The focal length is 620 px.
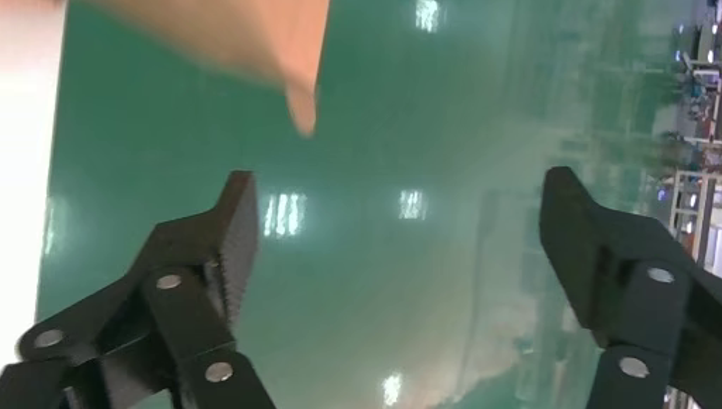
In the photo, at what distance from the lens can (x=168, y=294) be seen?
10.9 centimetres

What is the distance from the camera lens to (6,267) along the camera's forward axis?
0.878 feet

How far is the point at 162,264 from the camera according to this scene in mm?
119

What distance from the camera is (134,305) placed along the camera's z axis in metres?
0.11

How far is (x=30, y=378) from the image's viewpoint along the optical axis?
0.301 feet
